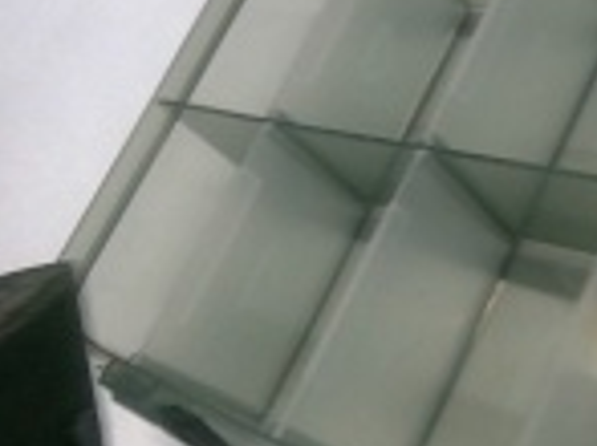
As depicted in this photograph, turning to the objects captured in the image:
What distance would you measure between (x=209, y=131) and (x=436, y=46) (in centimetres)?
6.5

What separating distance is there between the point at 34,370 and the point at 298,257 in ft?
0.47

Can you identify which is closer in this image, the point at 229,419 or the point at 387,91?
the point at 229,419

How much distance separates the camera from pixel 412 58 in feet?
0.77

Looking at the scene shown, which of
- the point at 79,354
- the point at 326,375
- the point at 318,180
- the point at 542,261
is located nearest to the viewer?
the point at 79,354

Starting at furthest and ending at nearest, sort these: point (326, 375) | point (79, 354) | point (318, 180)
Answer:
point (318, 180), point (326, 375), point (79, 354)

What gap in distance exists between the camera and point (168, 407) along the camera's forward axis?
0.20 m

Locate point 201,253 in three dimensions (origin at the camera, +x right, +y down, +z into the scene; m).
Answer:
(-0.021, 0.007, 0.208)

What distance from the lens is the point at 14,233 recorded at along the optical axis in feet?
1.14

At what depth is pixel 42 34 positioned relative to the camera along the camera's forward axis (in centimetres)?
41.5

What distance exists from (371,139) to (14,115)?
0.25m

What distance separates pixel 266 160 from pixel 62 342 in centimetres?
12.9

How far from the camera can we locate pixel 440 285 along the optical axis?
184 mm

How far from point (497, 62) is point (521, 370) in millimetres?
65

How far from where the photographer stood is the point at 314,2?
0.25 meters

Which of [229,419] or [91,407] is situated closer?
[91,407]

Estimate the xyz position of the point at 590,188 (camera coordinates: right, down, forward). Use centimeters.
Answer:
(5.1, -0.6, 14.9)

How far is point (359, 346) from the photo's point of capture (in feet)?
0.56

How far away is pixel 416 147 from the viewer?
17.7 cm

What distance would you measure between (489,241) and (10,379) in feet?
0.43

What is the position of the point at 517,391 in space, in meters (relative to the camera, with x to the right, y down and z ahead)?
(0.046, 0.036, 0.181)

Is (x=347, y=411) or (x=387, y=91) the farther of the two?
(x=387, y=91)

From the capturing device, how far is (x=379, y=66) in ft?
0.75
